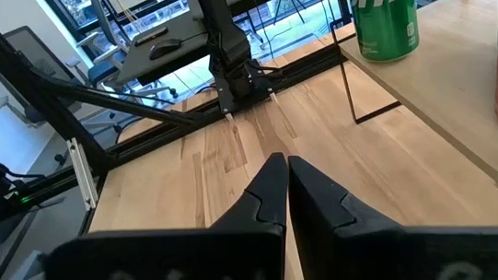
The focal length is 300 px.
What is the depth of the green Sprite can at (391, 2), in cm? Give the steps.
Real size ≈ 6.3 cm
Endpoints: (353, 6), (414, 0)
Size in the image = √((414 − 353)² + (6 − 0)²) = 61 px
Distance from the camera = focal length × real size / size in the image = 300 × 6.3 / 61 = 31.0 cm
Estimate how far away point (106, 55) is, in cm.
261.1
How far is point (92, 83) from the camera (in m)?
2.709
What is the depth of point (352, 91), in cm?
58.3
